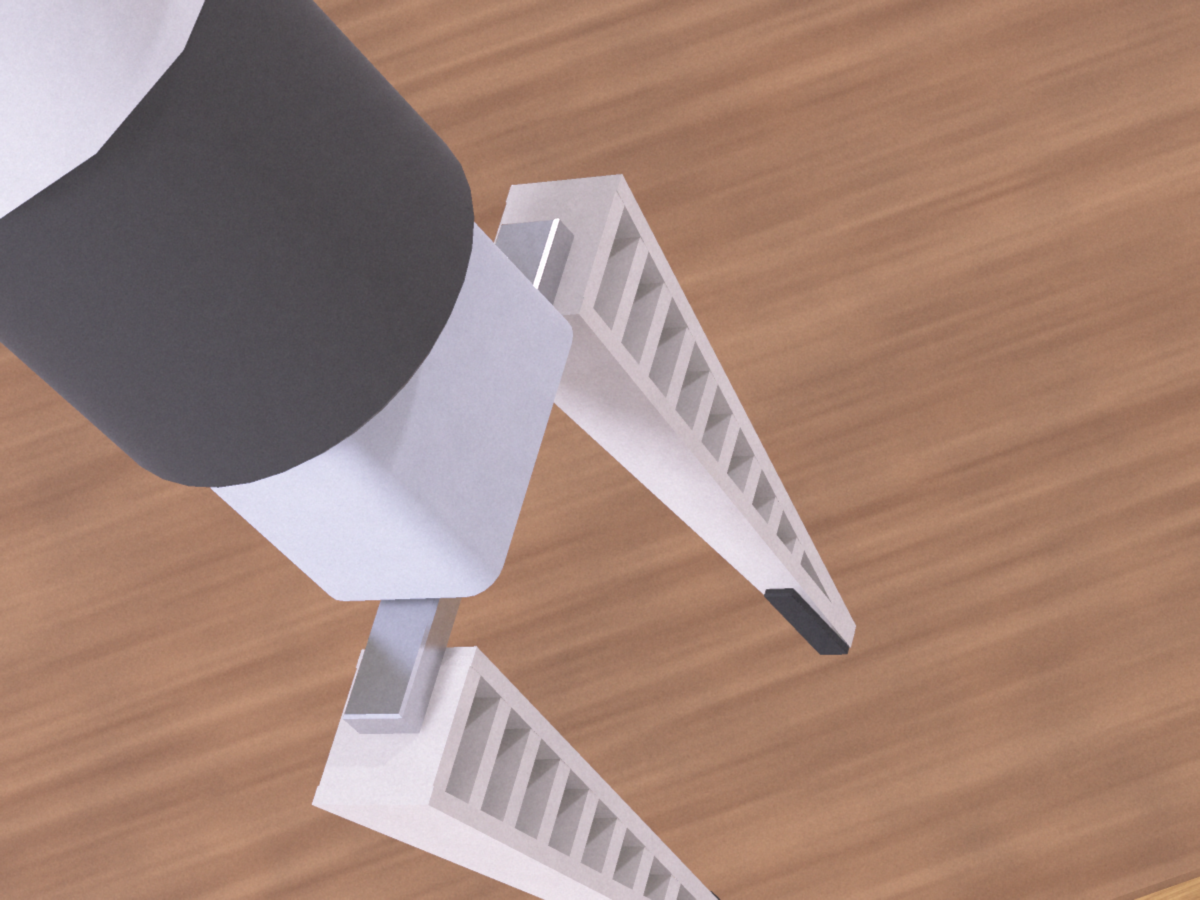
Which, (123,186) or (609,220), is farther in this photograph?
(609,220)

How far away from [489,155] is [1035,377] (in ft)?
0.490

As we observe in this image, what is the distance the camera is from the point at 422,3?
3.429 feet

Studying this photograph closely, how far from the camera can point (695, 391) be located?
2.293 ft

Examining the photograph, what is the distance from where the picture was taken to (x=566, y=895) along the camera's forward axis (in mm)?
672

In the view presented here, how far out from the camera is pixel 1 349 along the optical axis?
3.393ft

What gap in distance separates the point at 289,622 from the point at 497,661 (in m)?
0.053

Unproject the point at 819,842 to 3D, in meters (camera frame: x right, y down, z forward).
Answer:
(0.055, 0.098, 1.018)

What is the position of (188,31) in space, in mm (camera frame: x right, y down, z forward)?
(-54, -55, 540)

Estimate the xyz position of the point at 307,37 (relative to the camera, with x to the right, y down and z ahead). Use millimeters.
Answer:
(-41, -58, 573)

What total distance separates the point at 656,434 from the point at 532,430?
0.184 feet

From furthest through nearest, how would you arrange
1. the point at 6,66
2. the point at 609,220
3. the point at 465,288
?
the point at 609,220, the point at 465,288, the point at 6,66

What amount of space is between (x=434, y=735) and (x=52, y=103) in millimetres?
140

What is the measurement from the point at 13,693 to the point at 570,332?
0.408m

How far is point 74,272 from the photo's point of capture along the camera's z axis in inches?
22.02

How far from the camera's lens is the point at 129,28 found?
0.533 m

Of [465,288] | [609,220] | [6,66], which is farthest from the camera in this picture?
[609,220]

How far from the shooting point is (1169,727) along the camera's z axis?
102.1 cm

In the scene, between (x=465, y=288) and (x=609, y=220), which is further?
(x=609, y=220)

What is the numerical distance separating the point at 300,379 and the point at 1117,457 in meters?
0.479

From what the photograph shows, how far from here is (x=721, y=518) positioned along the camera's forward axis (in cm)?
71.2

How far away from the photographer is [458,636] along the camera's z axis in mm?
1025
